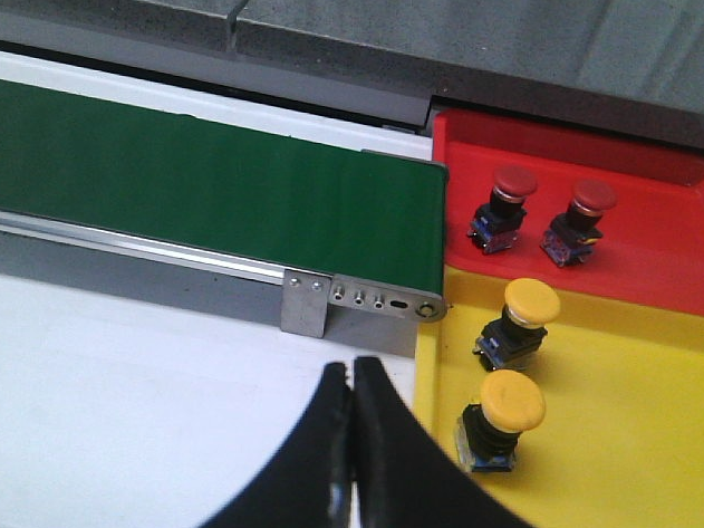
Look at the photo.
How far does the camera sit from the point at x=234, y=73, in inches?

~24.3 inches.

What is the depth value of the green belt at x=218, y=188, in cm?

~41.9 centimeters.

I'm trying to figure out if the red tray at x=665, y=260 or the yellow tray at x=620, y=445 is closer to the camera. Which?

The yellow tray.

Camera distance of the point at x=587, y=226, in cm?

~47.5 centimeters.

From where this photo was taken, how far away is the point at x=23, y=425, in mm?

~346 millimeters.

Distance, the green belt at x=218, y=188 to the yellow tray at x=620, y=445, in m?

~0.344 meters.

